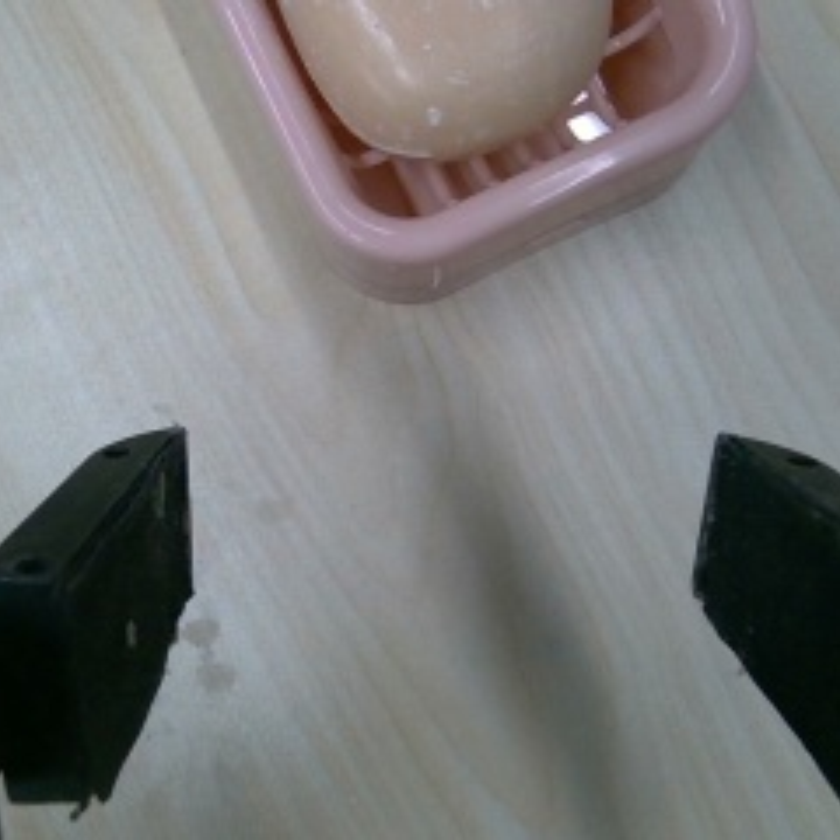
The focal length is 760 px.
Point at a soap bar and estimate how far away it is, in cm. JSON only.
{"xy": [446, 75], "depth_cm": 12.4}
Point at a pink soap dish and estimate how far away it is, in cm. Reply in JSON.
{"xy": [425, 222], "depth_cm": 13.2}
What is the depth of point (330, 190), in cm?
13.3
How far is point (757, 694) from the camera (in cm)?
16.1
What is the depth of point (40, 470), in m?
0.171
